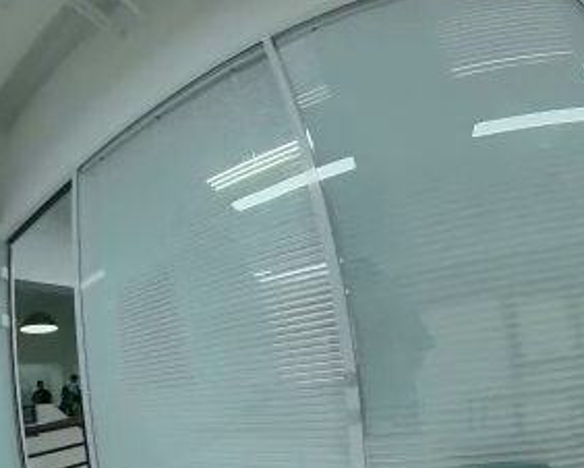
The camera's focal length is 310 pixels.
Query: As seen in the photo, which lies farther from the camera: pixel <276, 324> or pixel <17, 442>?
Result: Pixel <17, 442>
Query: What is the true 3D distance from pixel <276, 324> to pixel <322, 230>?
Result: Approximately 28.8 centimeters
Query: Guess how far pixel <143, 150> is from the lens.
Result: Approximately 133.0 centimeters
